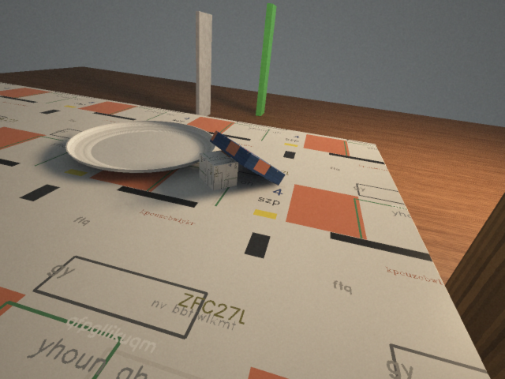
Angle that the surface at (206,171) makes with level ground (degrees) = 90
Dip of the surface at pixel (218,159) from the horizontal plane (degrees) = 0
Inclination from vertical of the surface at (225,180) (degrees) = 0
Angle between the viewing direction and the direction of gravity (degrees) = 61
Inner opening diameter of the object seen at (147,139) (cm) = 21.5
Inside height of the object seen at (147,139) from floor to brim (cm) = 1.3
